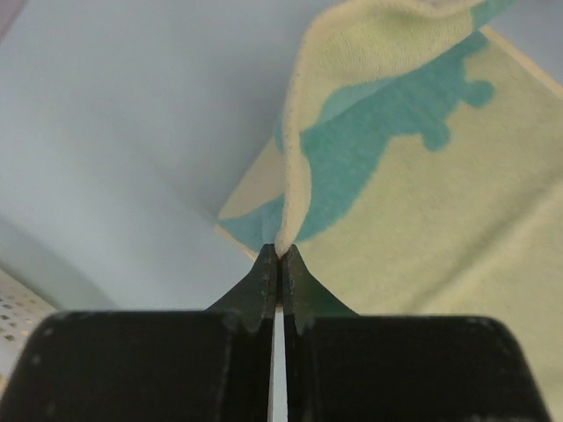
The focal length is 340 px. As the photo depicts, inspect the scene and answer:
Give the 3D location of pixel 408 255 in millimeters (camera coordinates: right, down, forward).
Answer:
(96, 32, 267)

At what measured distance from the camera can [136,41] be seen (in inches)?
10.96

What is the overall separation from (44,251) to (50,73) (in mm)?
158

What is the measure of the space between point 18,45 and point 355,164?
0.998ft

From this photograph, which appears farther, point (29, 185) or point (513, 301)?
point (29, 185)

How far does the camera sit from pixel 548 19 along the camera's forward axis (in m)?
0.24

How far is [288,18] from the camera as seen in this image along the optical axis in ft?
0.85

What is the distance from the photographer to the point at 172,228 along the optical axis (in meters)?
0.29

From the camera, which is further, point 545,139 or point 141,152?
point 141,152

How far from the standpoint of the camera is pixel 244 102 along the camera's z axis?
272 millimetres

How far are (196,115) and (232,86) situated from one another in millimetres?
37

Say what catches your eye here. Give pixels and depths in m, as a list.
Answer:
- cloth (413, 202): 0.261 m

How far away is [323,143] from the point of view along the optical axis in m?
0.26

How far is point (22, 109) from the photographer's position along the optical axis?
299 millimetres

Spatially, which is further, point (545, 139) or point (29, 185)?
point (29, 185)

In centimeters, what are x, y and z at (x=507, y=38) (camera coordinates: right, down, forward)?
(15.8, -12.4, 24.1)

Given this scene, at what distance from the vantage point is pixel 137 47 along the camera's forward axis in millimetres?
279

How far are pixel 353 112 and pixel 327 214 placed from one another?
8.0cm
